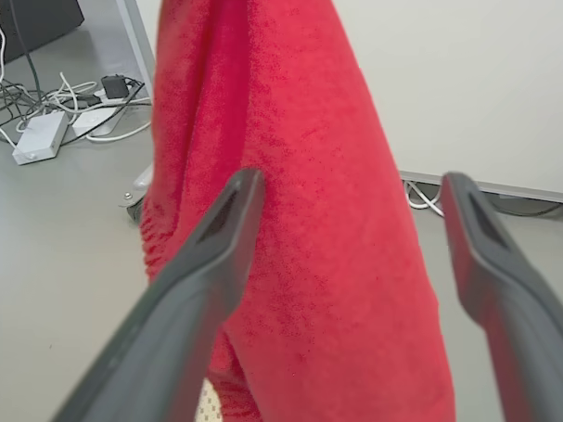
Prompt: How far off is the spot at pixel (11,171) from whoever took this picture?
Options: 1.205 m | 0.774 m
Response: 1.205 m

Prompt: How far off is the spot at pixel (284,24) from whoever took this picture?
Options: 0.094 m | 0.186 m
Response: 0.094 m

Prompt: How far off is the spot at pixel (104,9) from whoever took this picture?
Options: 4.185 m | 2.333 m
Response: 2.333 m

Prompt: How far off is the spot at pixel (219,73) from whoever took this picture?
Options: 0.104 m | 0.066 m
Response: 0.104 m

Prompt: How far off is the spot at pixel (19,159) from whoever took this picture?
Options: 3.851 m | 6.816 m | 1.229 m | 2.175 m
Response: 1.229 m

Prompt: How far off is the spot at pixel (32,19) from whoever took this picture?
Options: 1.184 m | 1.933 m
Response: 1.933 m

